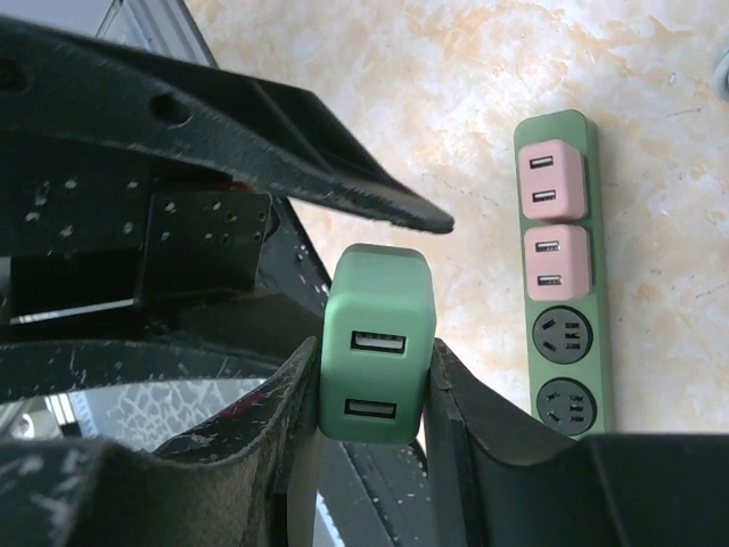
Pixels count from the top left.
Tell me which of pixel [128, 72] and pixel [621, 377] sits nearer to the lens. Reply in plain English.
Between pixel [128, 72] and pixel [621, 377], the one more in the foreground is pixel [128, 72].
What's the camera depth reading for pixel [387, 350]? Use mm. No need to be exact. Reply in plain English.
The distance from the camera to pixel [387, 350] comes out to 114 mm.
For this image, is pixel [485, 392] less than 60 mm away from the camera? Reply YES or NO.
NO
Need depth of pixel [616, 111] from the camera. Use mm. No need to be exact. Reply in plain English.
The camera is separated from pixel [616, 111] by 301 mm.
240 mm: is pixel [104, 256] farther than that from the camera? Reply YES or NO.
NO
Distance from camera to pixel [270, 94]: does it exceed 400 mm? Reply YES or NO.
NO
